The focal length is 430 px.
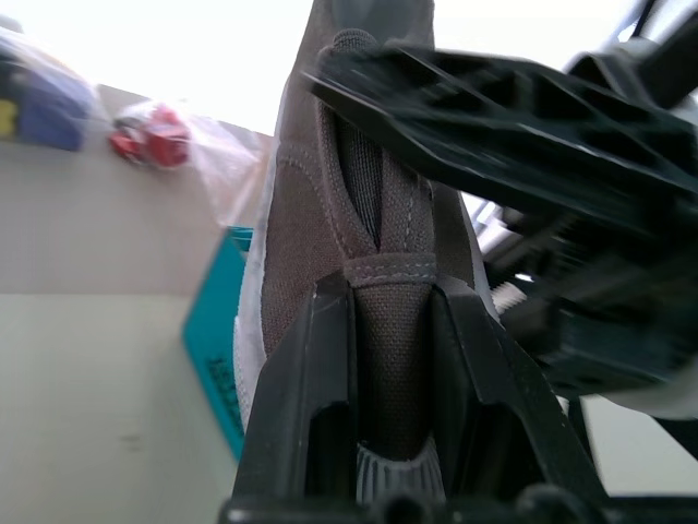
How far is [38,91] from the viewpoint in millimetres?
350

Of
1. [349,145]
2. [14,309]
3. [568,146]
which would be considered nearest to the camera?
[568,146]

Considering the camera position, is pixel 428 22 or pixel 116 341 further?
pixel 116 341

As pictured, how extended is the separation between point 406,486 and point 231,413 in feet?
0.638

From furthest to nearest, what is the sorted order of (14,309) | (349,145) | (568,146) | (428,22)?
(14,309), (428,22), (349,145), (568,146)

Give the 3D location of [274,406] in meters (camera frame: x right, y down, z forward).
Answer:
(-0.011, 0.021, 0.062)

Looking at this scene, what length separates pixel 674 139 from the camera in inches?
3.07

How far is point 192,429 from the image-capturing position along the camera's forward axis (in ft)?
0.805

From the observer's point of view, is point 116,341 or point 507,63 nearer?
point 507,63

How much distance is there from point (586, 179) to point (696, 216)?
0.020 metres

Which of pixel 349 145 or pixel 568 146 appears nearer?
pixel 568 146

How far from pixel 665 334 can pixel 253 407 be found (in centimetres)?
9.3

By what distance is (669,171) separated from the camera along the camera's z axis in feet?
0.238

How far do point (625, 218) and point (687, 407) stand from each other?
0.067m

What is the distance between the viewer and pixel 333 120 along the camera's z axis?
0.095 m

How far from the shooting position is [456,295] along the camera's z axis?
0.078m

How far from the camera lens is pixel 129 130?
1.386 ft

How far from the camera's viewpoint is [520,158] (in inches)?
2.90

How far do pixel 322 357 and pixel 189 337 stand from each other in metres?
0.246

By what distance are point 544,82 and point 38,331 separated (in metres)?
0.282

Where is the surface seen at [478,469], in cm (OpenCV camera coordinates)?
(1.9, 3.1, 6.4)

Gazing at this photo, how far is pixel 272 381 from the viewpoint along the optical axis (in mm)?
65

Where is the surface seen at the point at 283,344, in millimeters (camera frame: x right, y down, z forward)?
(-11, 13, 70)
